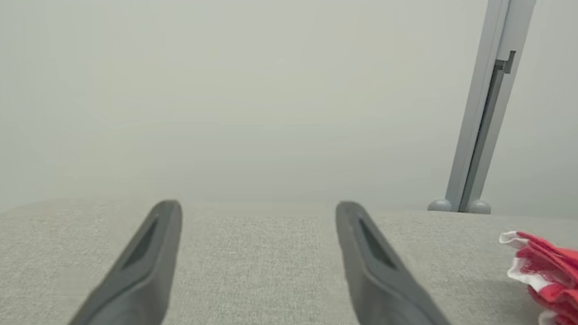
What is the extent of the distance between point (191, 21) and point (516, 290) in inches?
23.16

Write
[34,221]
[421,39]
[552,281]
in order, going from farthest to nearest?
[421,39]
[34,221]
[552,281]

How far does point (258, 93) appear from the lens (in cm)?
70.4

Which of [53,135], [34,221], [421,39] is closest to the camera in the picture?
[34,221]

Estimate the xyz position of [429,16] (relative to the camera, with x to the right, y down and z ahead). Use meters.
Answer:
(0.216, -0.224, 0.638)

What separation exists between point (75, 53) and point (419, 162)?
63.6 centimetres

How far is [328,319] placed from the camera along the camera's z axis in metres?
0.280

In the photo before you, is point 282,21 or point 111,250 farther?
point 282,21

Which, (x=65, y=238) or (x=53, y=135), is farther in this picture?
(x=53, y=135)

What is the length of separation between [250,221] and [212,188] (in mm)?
378

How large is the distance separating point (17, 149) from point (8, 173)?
0.066 meters

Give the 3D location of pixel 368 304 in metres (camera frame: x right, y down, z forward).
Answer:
(0.016, 0.028, 0.080)

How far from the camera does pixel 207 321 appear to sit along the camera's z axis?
0.275 metres

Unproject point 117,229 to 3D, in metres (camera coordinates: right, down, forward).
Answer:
(-0.171, 0.066, 0.397)

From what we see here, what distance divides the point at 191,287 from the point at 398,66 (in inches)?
19.93

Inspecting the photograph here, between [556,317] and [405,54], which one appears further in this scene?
[405,54]

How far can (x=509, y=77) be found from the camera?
66.6 cm

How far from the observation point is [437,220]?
43.5 cm

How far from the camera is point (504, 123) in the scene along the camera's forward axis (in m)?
0.696

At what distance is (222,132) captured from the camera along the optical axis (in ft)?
2.416

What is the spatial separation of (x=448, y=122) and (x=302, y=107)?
0.248 meters

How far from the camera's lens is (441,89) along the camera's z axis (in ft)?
2.222

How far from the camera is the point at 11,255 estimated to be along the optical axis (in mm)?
353
